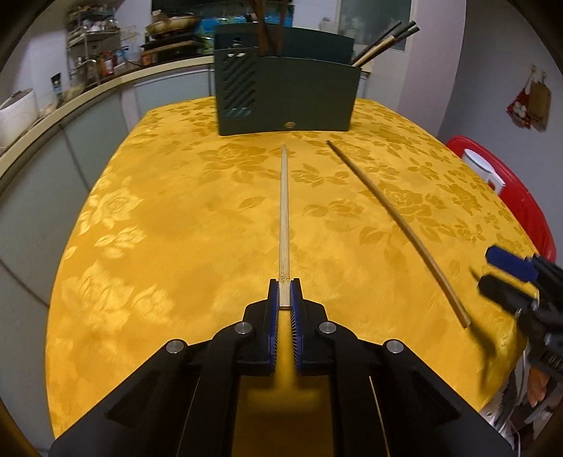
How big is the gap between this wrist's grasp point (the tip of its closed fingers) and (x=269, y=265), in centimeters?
1.9

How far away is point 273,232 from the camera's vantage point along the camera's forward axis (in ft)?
0.53

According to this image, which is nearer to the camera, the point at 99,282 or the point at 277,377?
the point at 277,377

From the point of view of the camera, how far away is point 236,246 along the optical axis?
15.1cm

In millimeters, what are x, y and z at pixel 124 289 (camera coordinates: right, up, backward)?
(-110, -39, -119)

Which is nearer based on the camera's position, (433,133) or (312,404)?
(312,404)

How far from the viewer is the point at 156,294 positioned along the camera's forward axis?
0.396ft

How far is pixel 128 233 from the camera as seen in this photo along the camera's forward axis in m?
0.15

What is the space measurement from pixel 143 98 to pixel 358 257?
107.3 cm

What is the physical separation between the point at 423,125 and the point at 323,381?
1.07m

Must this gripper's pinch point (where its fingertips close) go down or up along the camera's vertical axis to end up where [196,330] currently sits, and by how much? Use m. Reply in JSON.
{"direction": "down", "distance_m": 0.021}

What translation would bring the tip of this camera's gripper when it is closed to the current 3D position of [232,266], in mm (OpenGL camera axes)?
(-32, 13, -9)

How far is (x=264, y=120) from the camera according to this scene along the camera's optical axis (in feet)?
0.89

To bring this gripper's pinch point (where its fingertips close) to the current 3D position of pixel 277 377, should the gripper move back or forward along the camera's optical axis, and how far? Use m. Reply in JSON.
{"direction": "back", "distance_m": 0.035}

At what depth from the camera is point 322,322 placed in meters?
0.08

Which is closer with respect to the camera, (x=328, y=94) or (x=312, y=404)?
(x=312, y=404)

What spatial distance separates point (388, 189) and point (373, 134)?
0.555 feet

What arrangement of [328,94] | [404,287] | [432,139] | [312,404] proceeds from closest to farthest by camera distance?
[312,404]
[404,287]
[328,94]
[432,139]

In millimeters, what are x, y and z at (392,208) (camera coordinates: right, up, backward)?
(107, 24, -189)

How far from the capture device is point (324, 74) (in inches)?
9.14

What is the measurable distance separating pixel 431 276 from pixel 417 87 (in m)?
0.90

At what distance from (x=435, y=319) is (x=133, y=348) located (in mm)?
199

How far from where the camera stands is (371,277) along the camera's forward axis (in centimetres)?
14.0

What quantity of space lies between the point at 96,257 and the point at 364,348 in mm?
196

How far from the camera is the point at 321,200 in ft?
0.62

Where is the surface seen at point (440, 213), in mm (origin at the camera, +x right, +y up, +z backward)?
(177, 22, -194)

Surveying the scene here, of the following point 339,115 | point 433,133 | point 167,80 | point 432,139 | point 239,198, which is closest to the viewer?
point 239,198
